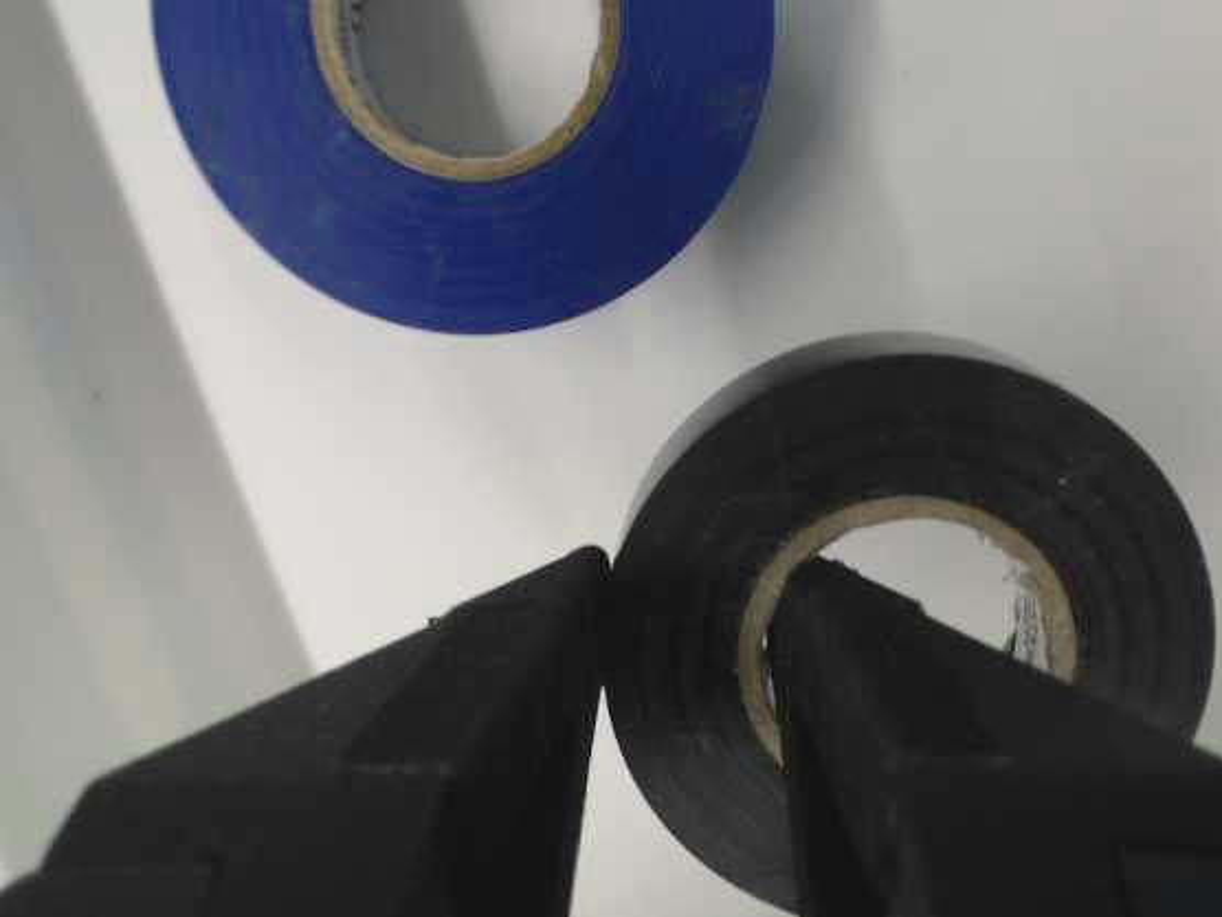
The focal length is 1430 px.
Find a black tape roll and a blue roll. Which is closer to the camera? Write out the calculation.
Black tape roll: pixel (924, 429), depth ≈ 14.3 cm
Blue roll: pixel (464, 199), depth ≈ 17.7 cm
Comparison: 14.3 < 17.7
Closer to the camera: black tape roll
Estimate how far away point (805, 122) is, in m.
0.198
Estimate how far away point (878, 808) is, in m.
0.097
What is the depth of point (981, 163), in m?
0.201
